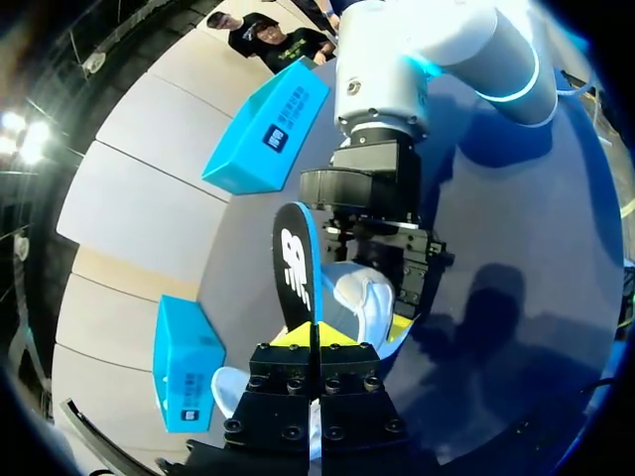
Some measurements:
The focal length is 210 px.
The distance from the white shoe at (363, 301) to the spot at (409, 128) is 151 millimeters.
The additional distance from the camera to the spot at (219, 313), beyond the spot at (409, 128), is 349 millimeters.
When the spot at (214, 187) and the white shoe at (363, 301) are compared by distance to the camera, the closer is the white shoe at (363, 301).
Looking through the camera, the spot at (370, 309) is about 151 millimeters away.
